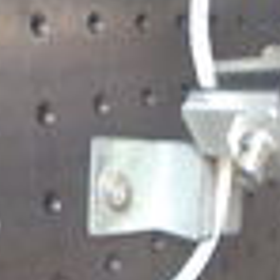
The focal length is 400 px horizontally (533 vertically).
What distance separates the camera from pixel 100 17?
0.514 feet

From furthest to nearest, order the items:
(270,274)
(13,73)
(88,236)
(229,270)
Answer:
(270,274), (229,270), (88,236), (13,73)

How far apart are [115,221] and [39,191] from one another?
0.035 metres

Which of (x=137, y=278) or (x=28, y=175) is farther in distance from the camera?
(x=137, y=278)

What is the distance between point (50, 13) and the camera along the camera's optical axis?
14.2cm

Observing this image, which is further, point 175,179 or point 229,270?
point 229,270

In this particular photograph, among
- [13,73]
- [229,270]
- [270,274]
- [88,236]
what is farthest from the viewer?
[270,274]

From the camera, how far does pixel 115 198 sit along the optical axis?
15.5 cm

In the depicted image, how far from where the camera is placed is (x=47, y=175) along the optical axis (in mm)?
144

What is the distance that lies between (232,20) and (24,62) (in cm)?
12.3

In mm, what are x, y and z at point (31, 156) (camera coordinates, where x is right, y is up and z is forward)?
(-39, -5, 140)

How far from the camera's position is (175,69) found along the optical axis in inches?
7.26

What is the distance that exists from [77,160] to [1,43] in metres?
0.045

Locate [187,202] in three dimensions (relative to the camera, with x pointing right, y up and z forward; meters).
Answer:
(0.019, -0.019, 0.162)

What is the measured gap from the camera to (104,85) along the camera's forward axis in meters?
0.159

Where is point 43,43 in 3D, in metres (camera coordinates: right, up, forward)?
(-0.035, 0.026, 0.141)

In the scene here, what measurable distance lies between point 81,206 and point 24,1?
0.062 m

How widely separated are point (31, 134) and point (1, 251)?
3.4cm

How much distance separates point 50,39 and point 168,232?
87 millimetres

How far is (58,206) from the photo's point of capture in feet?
0.483

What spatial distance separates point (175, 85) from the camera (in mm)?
185

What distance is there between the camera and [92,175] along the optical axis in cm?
15.5

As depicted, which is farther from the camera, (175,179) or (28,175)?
(175,179)
